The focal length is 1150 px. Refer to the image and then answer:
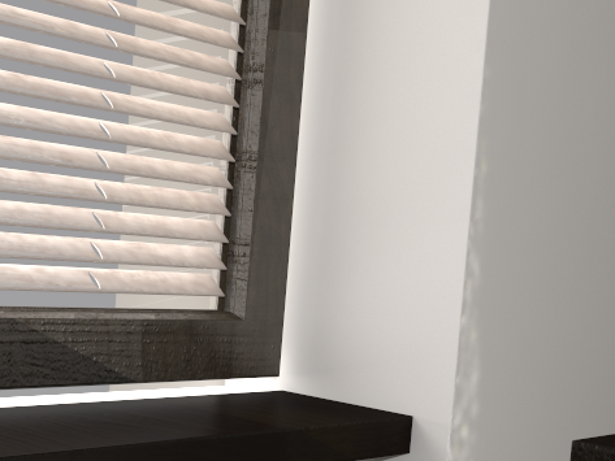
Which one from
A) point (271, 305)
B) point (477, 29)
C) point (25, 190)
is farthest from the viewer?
point (271, 305)

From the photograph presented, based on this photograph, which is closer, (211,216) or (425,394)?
(425,394)

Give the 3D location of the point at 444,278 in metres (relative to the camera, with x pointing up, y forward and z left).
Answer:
(-0.06, 1.41, -0.17)

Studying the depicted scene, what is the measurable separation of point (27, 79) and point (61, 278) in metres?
0.22

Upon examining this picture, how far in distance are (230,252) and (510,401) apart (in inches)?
16.4

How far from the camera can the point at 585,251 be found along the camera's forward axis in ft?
5.30

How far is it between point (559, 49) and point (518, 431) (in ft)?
1.66

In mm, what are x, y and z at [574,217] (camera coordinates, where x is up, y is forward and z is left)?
(18, 1583, -368)

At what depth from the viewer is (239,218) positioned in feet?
4.93

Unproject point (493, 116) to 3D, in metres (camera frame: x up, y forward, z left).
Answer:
(0.14, 1.42, -0.23)

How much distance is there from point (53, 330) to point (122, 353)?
10 centimetres

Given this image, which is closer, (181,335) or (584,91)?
(181,335)

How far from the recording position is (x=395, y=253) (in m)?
1.47

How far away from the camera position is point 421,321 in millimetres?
1430

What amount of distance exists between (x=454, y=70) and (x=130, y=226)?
0.44m

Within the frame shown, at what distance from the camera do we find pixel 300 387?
5.11ft

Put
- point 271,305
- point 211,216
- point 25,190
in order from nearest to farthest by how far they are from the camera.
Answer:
point 25,190, point 271,305, point 211,216

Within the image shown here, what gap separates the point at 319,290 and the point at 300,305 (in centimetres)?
4

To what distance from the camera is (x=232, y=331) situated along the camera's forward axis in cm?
148

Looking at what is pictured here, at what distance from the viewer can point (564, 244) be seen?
157cm

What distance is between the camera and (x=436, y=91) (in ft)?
4.72

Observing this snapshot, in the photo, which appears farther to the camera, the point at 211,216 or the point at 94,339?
the point at 211,216

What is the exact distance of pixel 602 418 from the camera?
169 cm
